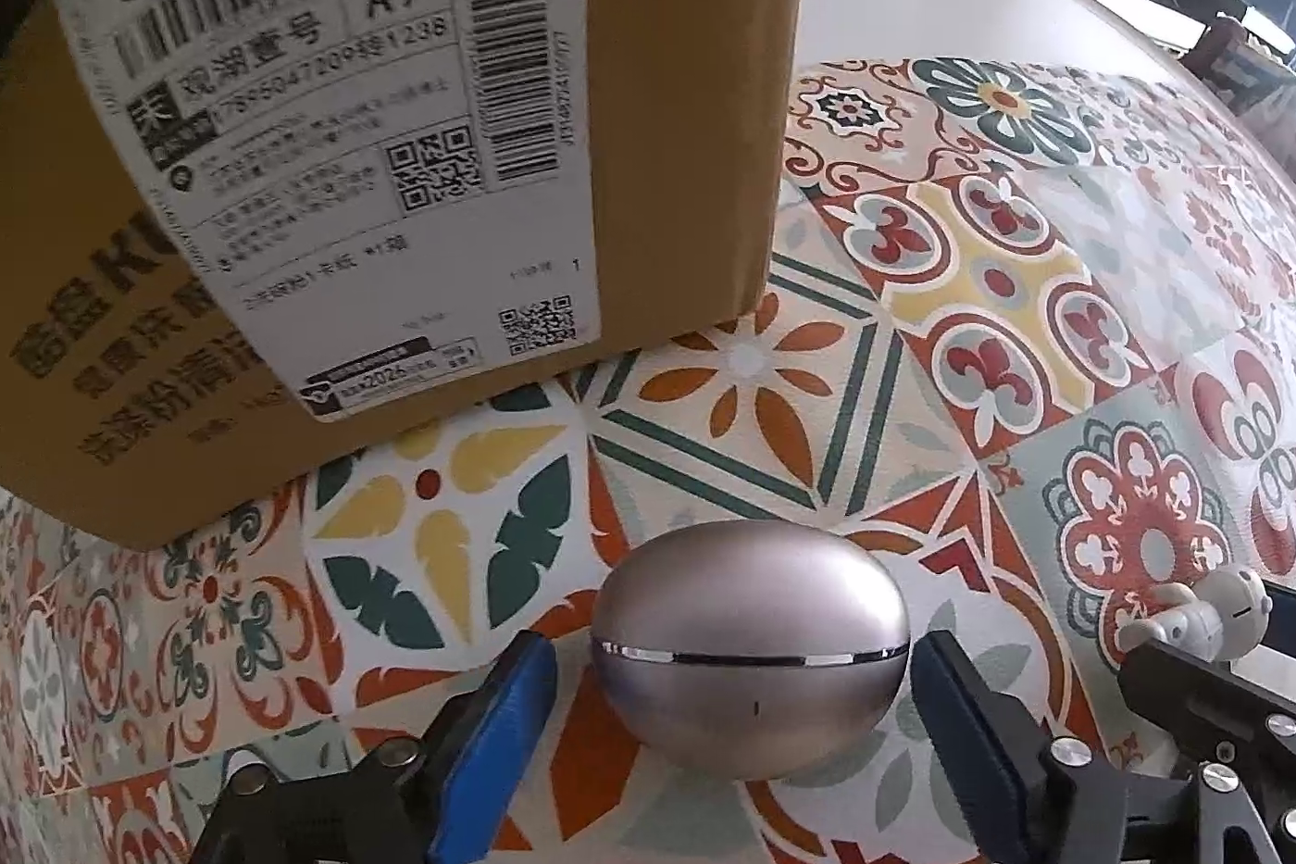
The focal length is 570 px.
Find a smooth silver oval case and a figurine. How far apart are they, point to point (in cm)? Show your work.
Smooth silver oval case: pixel (747, 648), depth ≈ 9.6 cm
Figurine: pixel (1215, 619), depth ≈ 10.3 cm
Difference across the image ≈ 12.0 cm
Depth difference = 10.3 - 9.6 = 0.7 cm
Distance = √(difference across the image² + depth difference²) = √(12.0² + 0.7²) = 12.0 cm
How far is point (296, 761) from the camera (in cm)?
10.8
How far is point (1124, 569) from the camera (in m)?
0.135
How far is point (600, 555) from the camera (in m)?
0.132
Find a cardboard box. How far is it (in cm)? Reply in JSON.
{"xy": [680, 244], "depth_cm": 11.1}
